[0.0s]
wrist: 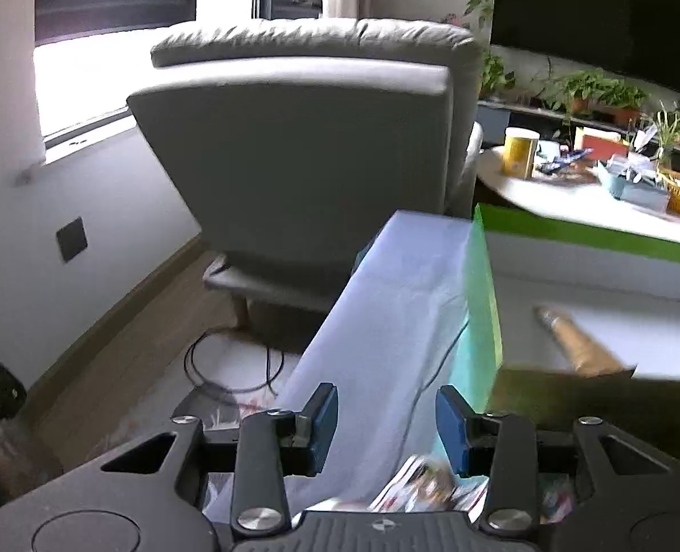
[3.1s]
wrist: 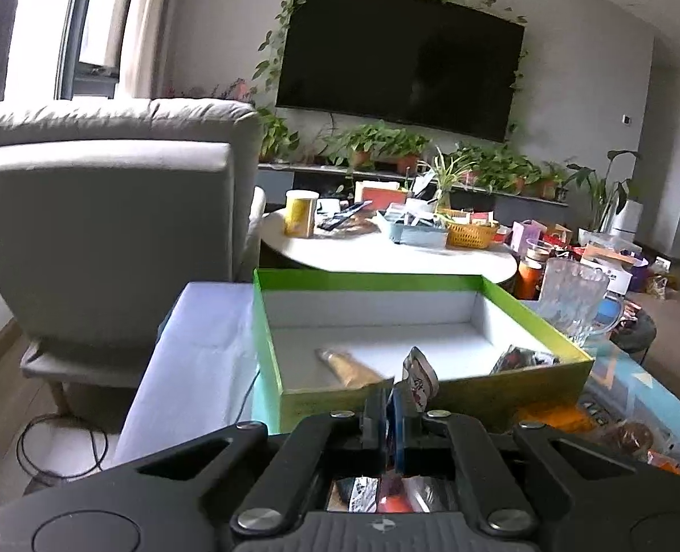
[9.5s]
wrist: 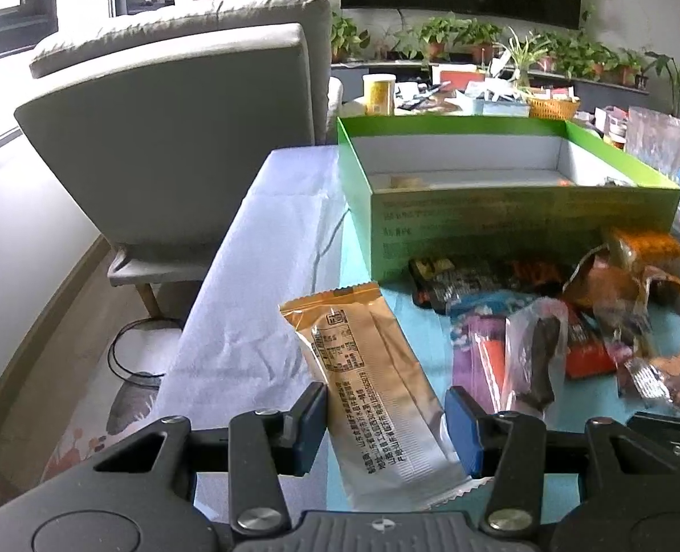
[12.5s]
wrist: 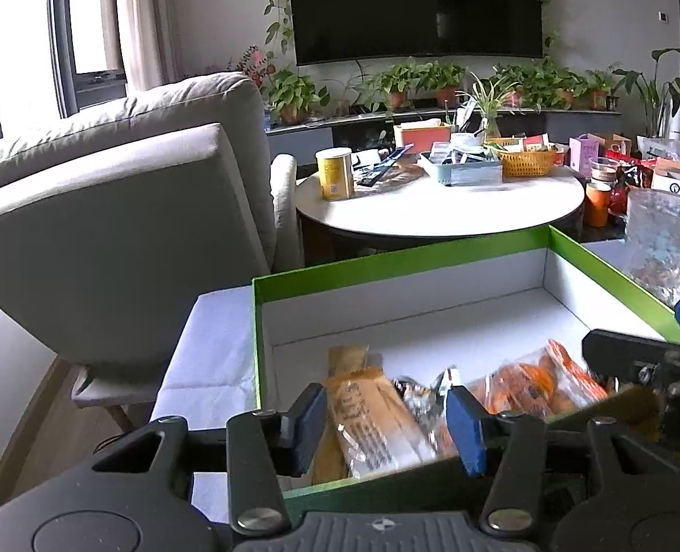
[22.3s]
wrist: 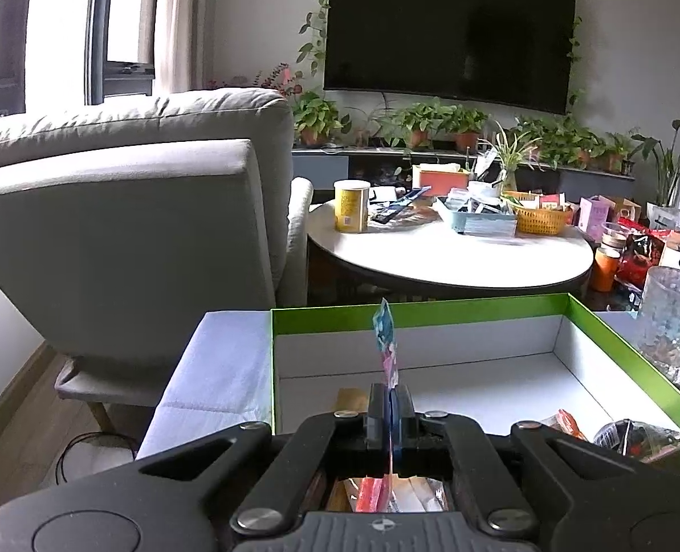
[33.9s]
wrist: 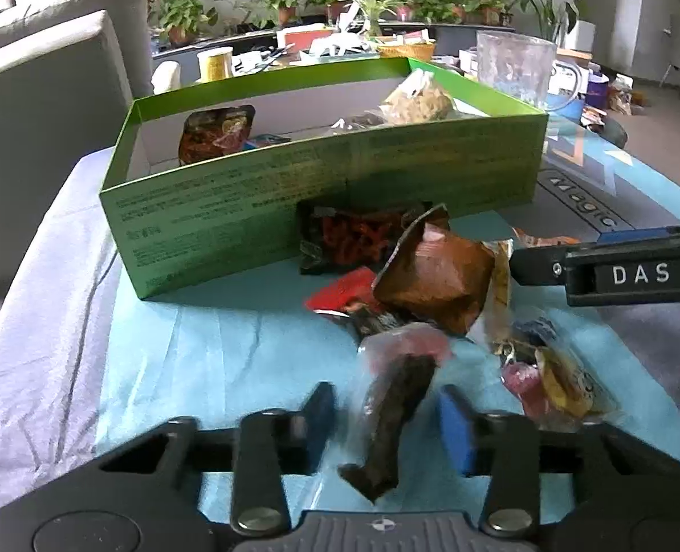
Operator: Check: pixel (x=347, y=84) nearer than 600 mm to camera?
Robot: Yep
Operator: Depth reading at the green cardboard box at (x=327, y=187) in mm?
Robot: 222
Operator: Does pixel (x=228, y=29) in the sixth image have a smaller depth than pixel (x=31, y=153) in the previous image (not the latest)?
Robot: Nope
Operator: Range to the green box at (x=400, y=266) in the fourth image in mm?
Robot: 349
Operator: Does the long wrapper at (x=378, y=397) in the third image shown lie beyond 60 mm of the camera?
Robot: Yep
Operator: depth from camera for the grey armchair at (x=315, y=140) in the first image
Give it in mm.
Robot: 620
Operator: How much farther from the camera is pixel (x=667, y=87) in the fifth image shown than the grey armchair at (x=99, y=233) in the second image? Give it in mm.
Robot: 1630
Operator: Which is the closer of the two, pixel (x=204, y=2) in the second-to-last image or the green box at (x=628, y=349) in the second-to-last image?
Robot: green box at (x=628, y=349) in the second-to-last image
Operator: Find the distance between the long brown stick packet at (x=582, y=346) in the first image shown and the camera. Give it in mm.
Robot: 207
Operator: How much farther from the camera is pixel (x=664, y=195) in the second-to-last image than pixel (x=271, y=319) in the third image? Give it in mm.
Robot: 2175
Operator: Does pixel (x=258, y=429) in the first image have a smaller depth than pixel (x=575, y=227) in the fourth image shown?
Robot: Yep
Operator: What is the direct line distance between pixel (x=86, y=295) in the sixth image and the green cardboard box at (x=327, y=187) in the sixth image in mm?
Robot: 157
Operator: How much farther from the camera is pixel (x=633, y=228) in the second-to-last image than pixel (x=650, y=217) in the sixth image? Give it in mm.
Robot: 713
